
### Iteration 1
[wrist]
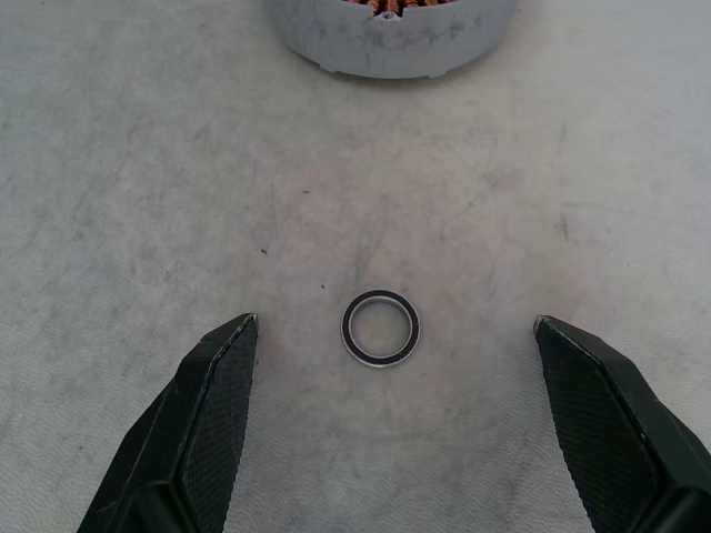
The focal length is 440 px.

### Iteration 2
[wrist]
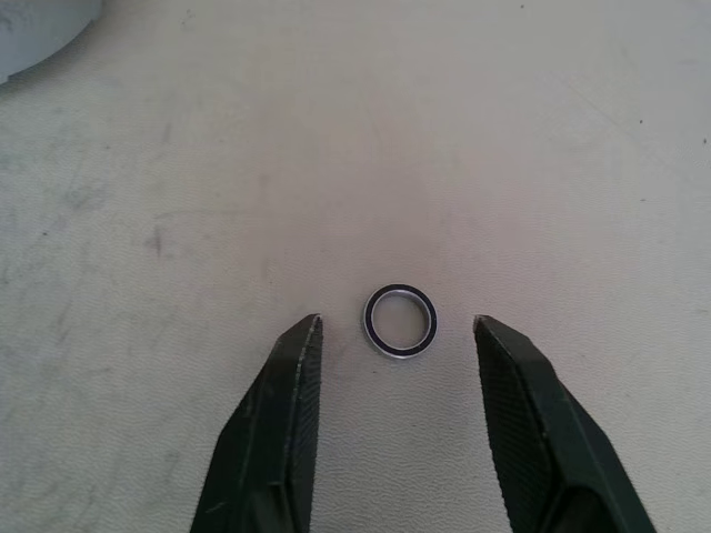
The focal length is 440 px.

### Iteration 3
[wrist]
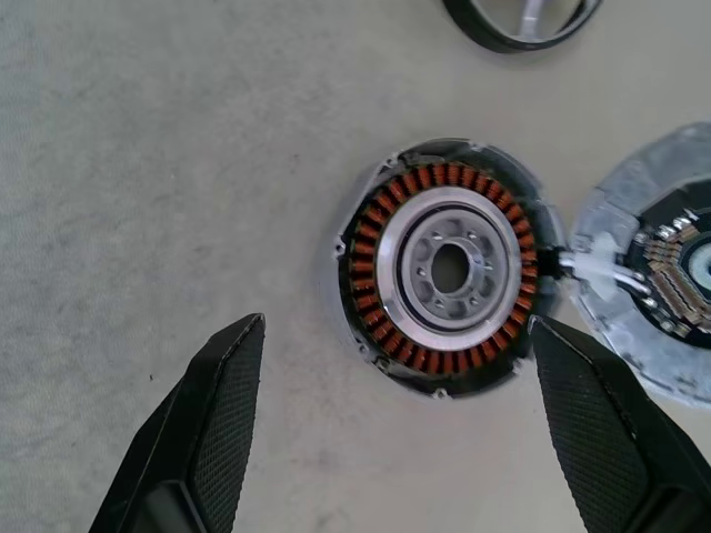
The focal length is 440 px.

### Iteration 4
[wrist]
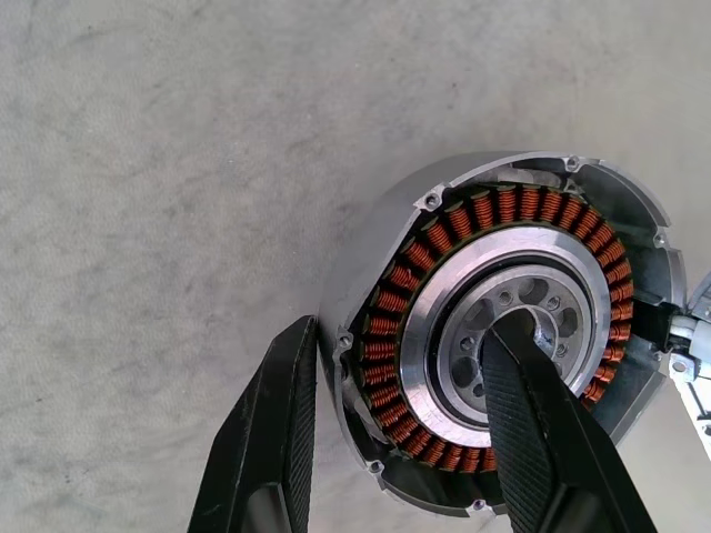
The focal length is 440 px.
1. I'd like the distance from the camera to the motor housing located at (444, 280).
About 9.2 cm.
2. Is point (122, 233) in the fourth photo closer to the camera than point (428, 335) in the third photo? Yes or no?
Yes.
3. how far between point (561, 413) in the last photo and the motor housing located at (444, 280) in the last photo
About 3.4 cm.
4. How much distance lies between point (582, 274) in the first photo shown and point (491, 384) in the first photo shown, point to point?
About 3.9 cm.
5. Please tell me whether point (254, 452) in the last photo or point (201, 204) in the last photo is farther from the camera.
Point (201, 204) in the last photo.
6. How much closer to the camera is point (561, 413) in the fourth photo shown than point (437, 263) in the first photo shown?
4.6 cm.
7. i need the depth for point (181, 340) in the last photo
About 11.4 cm.
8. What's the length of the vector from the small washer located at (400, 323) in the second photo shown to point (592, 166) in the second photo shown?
About 8.7 cm.
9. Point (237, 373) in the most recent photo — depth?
About 11.9 cm.
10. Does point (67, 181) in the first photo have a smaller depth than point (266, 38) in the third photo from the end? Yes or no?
Yes.
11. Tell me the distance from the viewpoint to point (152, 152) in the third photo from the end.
About 12.8 cm.
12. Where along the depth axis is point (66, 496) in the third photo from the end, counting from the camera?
About 9.1 cm.
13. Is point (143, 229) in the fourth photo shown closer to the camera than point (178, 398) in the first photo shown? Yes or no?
No.
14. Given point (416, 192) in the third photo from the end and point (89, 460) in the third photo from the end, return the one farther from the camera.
Point (416, 192) in the third photo from the end.
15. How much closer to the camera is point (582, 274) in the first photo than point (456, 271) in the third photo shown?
5.3 cm.
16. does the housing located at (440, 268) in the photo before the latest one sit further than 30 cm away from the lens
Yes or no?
No.
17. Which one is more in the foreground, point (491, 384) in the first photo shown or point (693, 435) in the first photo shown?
Point (693, 435) in the first photo shown.
